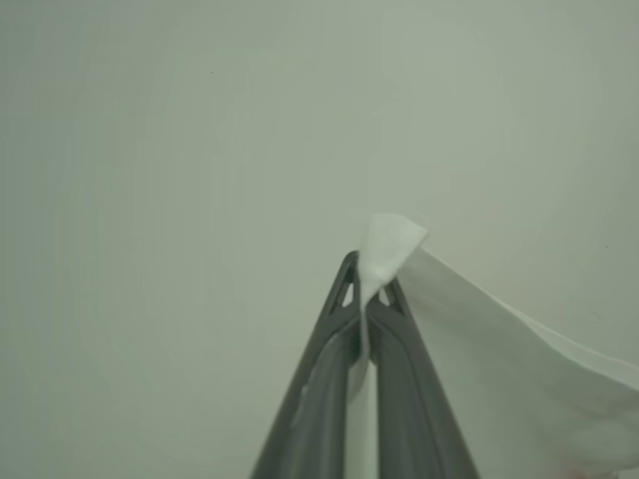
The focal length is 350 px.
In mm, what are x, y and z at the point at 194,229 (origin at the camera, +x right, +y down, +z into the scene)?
(-139, -11, 412)

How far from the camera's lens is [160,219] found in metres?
0.41

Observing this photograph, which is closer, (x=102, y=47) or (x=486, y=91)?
(x=102, y=47)

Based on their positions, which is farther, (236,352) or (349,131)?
(349,131)

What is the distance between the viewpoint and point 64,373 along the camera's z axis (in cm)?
35.4

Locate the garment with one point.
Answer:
(531,395)

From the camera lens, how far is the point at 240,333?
15.87 inches

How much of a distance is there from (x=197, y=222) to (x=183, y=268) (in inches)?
2.16

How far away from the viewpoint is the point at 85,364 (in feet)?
1.18

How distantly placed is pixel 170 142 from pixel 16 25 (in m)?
0.22

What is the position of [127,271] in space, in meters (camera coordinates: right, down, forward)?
(-0.201, 0.035, 0.387)

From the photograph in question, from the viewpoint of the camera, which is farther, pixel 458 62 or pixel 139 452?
pixel 458 62

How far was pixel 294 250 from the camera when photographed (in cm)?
44.5

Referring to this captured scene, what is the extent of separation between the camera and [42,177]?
0.39 metres

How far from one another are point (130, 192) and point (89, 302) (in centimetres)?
12.3

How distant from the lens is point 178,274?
0.40 metres

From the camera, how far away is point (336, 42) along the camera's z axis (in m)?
0.50

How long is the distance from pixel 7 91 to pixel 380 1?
491 mm
